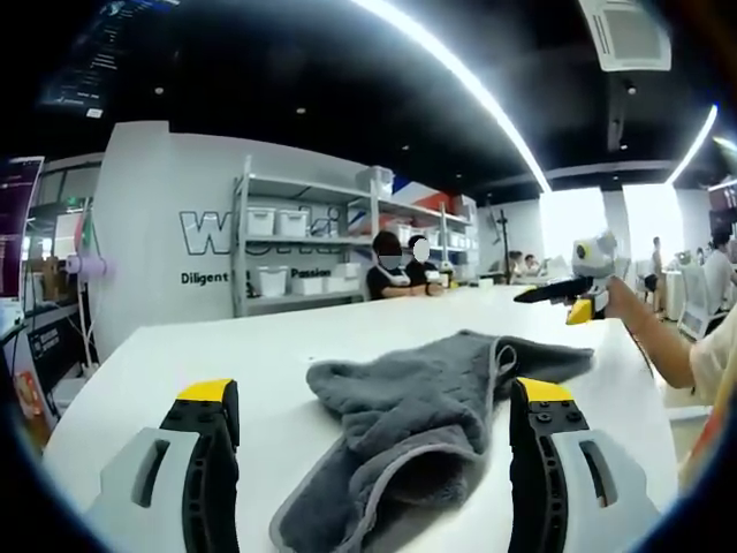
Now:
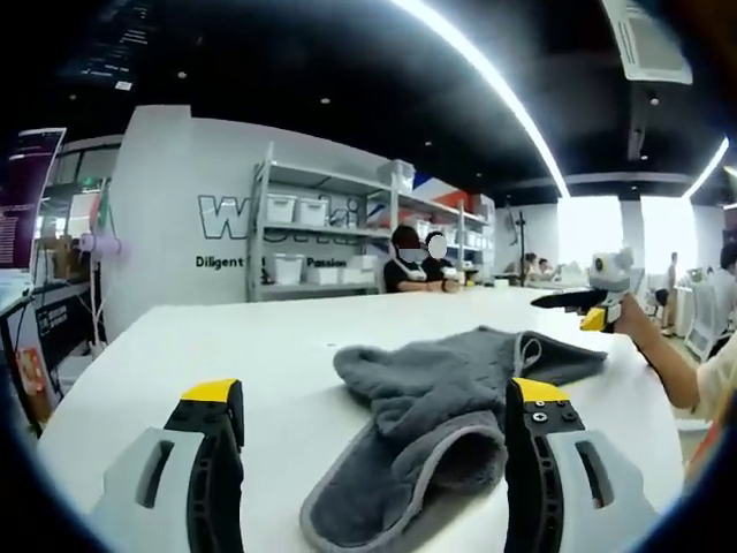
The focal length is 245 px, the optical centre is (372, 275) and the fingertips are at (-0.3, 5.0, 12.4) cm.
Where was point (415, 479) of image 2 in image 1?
[366, 498]
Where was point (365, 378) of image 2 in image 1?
[335, 393]
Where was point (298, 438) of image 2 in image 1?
[274, 452]
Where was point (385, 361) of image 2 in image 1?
[359, 374]
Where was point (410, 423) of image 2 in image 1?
[372, 440]
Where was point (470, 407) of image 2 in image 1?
[434, 422]
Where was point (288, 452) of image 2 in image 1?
[264, 466]
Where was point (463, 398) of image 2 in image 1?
[427, 412]
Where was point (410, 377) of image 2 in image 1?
[381, 390]
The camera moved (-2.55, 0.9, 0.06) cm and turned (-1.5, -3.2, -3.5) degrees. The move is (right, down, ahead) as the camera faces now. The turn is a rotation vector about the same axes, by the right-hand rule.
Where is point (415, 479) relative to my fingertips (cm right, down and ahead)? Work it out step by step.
Same point in image 1: (366, 498)
Lens distortion: too large to triangulate
Depth ≈ 8.8 cm
Right of the camera ≈ 2.1 cm
Down from the camera ≈ 10.0 cm
Offset = (right, down, depth) - fingertips = (2.1, 10.0, 8.8) - (-0.3, 5.0, 12.4) = (2.4, 5.0, -3.6) cm
Is that point where the fingertips would close? no
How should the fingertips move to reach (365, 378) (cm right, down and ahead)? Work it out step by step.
Same point in image 1: (335, 393)
Lens distortion: too large to triangulate
Depth ≈ 24.4 cm
Right of the camera ≈ -0.8 cm
Down from the camera ≈ 10.9 cm
Offset = (right, down, depth) - fingertips = (-0.8, 10.9, 24.4) - (-0.3, 5.0, 12.4) = (-0.5, 5.9, 12.0) cm
Is that point where the fingertips would close? no
